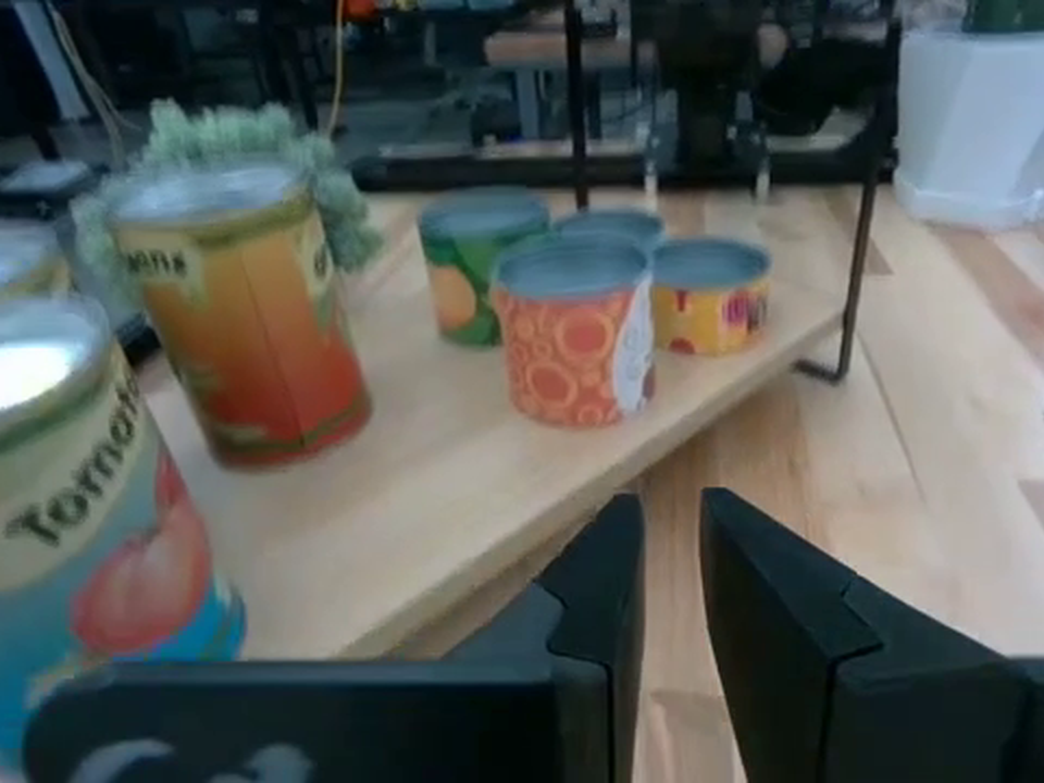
Which one is more in the foreground, the silver-topped tomato-label can at pixel (61,579) or the orange-labelled can at pixel (216,227)? Answer in a sentence.
The silver-topped tomato-label can is closest.

What's the grasp width for the orange-labelled can at pixel (216,227)? Answer in a sentence.
I'd estimate 6.2 cm.

Give me a length estimate for the orange-labelled can at pixel (216,227). Answer in a sentence.
It measures roughly 11.0 cm.

